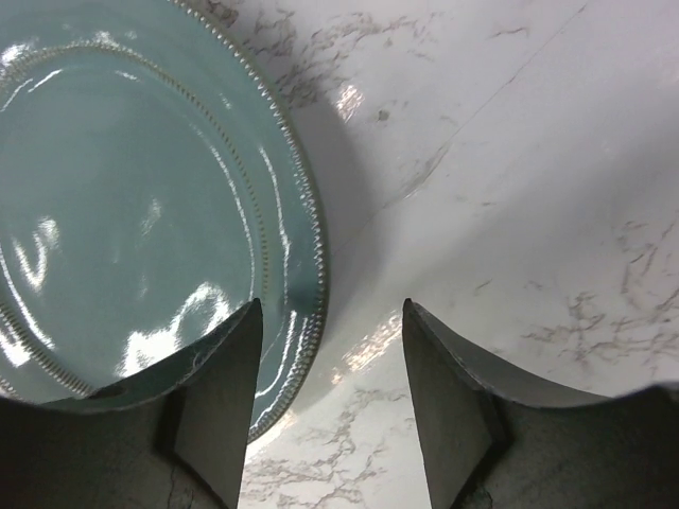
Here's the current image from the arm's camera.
Depth estimate for point (349, 122), please. Roughly is fine. Write numbers in words. Answer: Seventeen centimetres
Does point (398, 369) or point (179, 372) sit farther from the camera? Answer: Point (398, 369)
Find the depth of point (359, 293). Roughly is fine. Write numbers in words. Answer: Nineteen centimetres
How far does point (392, 392) lie from the point of view of this shot? Roughly is fine. Write numbers in words. Answer: Nineteen centimetres
Checking: how far is point (465, 218) from my camera right now? Roughly is fine. Write numbers in words. Answer: Seventeen centimetres
distance from point (94, 93) to point (398, 369)? Roughly is fine. Write numbers in words. Answer: Eighteen centimetres
